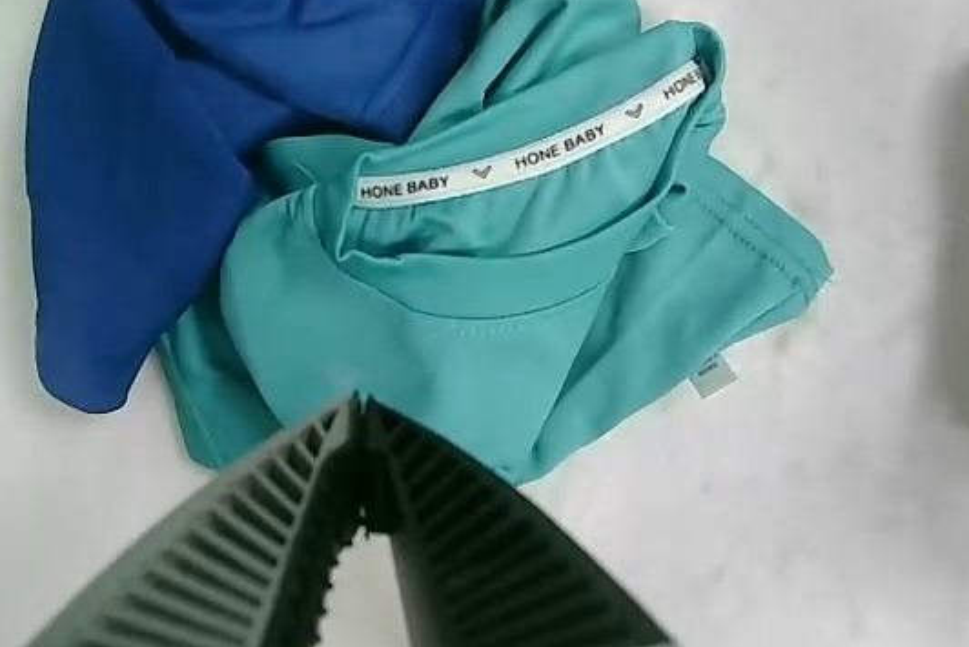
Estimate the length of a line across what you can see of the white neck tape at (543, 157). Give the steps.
Physical span ≈ 11.0 cm
Edge pixels: (362, 207), (704, 87)
Span in pixels = √((704 - 362)² + (207 - 87)²) = 362 px
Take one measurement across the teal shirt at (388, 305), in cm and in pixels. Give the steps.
Physical span ≈ 22.4 cm
Edge pixels: (184, 435), (720, 97)
Span in pixels = √((720 - 184)² + (435 - 97)²) = 634 px
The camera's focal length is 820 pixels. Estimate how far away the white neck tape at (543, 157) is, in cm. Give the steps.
Distance = focal length · physical span / span in pixels = 820 · 11.0 / 362 = 24.9 cm
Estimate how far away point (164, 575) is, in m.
0.091
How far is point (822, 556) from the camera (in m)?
0.271
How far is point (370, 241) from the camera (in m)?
0.255
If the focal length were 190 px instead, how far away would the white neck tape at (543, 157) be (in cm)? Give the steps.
Distance = focal length · physical span / span in pixels = 190 · 11.0 / 362 = 5.8 cm
